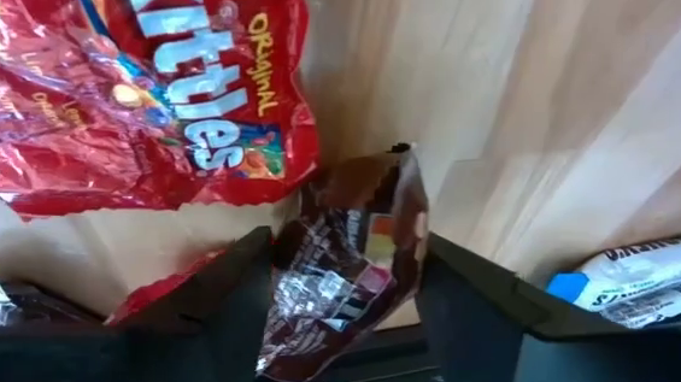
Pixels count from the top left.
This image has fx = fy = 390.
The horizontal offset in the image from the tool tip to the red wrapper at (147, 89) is 3.7 centimetres left.
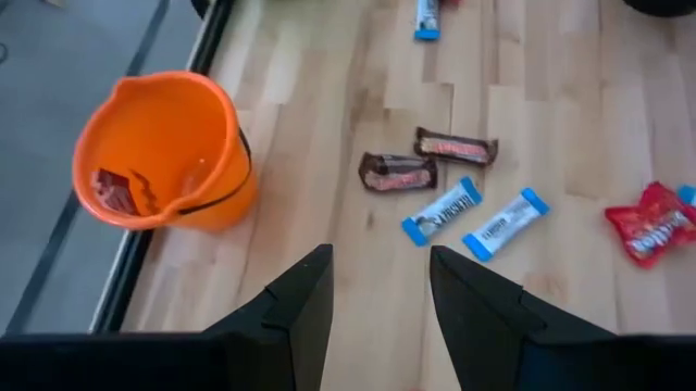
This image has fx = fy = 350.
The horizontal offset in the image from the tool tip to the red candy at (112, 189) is 25.8 centimetres left.
